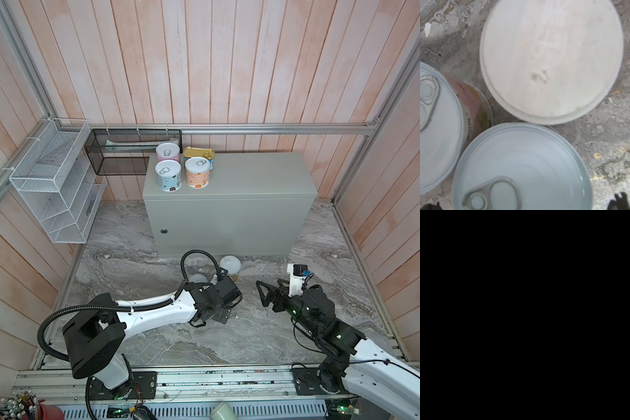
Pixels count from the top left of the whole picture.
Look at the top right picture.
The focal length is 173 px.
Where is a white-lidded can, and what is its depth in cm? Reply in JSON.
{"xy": [550, 44], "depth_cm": 7.8}
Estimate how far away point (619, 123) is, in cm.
14.4
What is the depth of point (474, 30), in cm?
16.1
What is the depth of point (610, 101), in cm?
14.5
